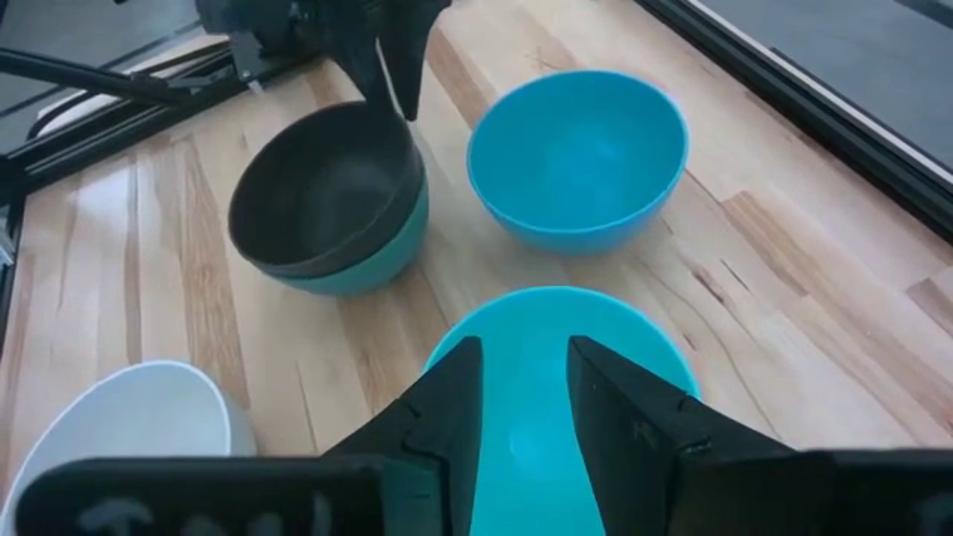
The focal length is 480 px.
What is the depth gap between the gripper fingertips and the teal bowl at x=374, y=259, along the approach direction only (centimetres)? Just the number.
21.6
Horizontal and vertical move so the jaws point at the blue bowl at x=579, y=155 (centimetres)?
right 7.3, then up 0.4
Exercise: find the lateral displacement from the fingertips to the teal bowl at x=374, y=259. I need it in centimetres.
left 8.2
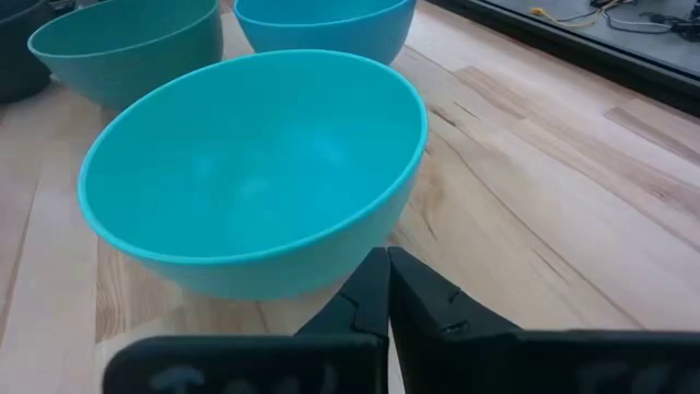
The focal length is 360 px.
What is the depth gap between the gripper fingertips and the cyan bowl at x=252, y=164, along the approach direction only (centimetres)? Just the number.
11.8
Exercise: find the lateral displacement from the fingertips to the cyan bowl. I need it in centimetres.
left 7.2
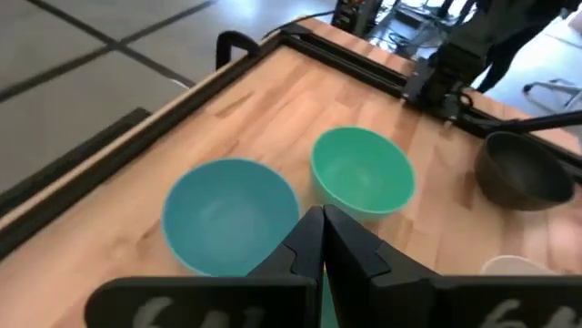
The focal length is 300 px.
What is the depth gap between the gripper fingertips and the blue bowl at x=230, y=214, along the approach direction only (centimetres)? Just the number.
24.4
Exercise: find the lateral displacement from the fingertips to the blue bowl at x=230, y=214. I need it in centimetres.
left 9.4
